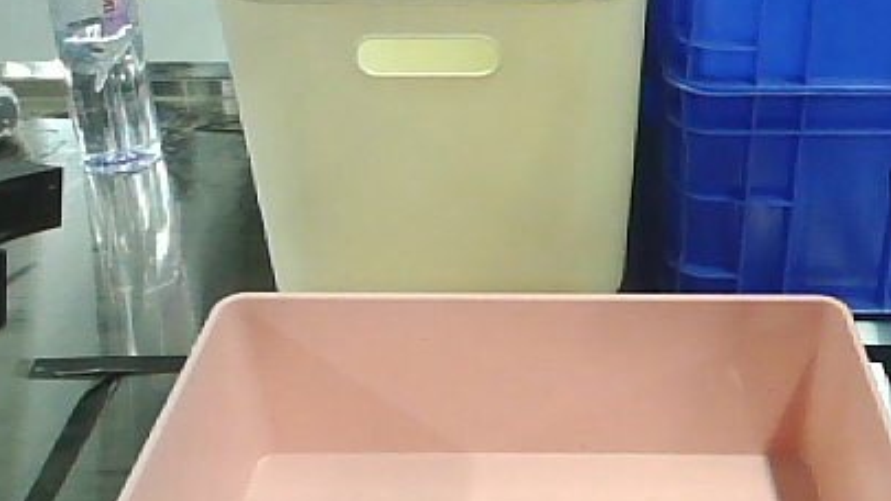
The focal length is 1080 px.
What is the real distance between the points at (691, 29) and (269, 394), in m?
0.310
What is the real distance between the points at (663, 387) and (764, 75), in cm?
18.7
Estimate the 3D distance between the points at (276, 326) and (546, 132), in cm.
18.1
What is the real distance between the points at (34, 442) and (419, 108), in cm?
28.5
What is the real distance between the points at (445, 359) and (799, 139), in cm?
24.4
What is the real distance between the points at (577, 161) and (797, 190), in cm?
13.9
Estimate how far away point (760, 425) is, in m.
0.583
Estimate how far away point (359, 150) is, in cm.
62.0
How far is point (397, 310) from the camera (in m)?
0.557
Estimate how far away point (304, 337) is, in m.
0.564
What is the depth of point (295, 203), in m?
0.641
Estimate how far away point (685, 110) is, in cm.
64.7
